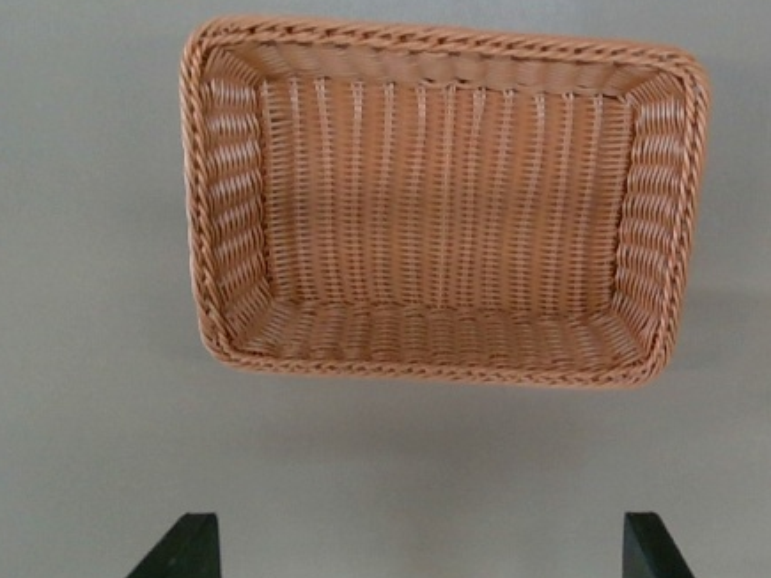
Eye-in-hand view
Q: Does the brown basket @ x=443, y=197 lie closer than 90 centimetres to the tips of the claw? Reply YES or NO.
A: YES
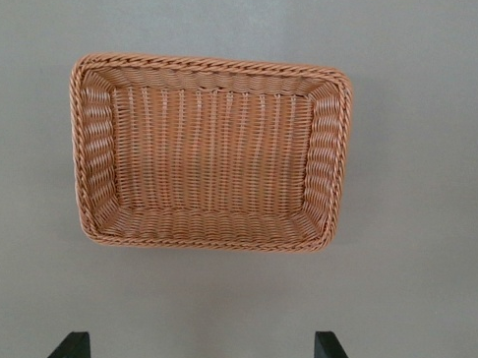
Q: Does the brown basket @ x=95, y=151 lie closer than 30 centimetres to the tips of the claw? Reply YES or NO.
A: NO
